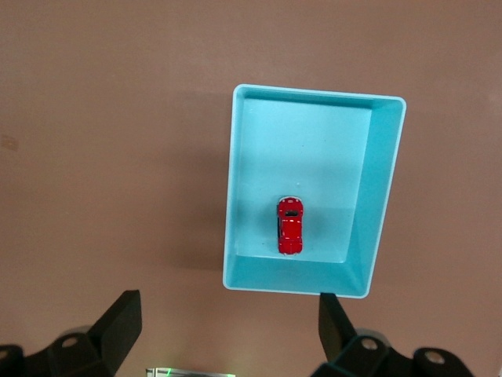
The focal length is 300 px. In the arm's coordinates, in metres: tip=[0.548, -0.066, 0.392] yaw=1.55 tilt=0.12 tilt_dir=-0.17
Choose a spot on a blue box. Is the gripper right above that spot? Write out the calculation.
Blue box: pixel (318, 147)
Going straight down, the gripper lands at: (248, 171)
Gap right in the image: about 0.122 m
Gap up in the image: about 0.044 m
Image right, in the arm's axes = (cos(yaw), sin(yaw)) = (cos(1.55), sin(1.55)) = (0.021, 1.000)
Image up, in the arm's axes = (-sin(yaw), cos(yaw)) = (-1.000, 0.021)
Move = gap right * image right + gap up * image up = 0.122 * (0.021, 1.000) + 0.044 * (-1.000, 0.021) = (-0.041, 0.123) m
New position = tip + move = (0.548, -0.066) + (-0.041, 0.123) = (0.507, 0.057) m
Length of the move = sqrt((-0.041)^2 + 0.123^2) = 0.130 m
Lined up (within 0.02 m)? 0.130 >= 0.02, so no
